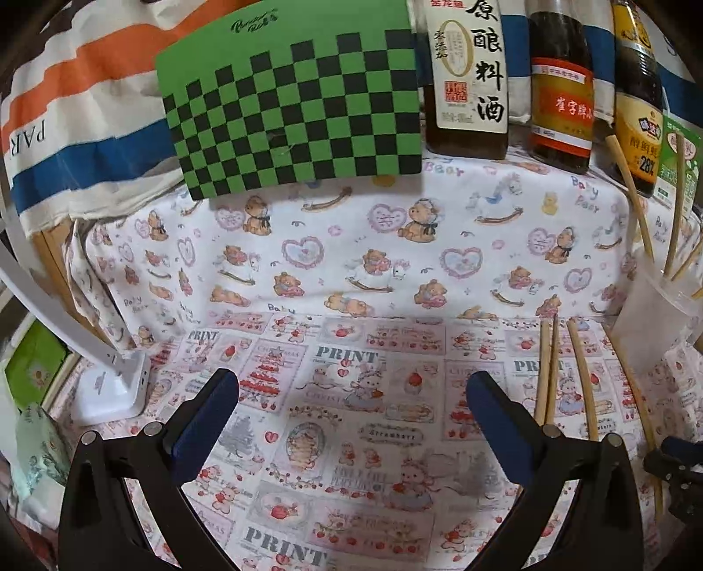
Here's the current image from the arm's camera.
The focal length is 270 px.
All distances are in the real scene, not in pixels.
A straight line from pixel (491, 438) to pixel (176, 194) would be 30 cm long.
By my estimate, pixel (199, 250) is 23 cm from the camera.
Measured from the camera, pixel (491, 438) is 8 cm away.
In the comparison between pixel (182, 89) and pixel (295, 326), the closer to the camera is pixel (182, 89).
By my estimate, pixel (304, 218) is 20 cm from the camera.
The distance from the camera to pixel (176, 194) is 21 cm.
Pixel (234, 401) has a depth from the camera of 10 cm.
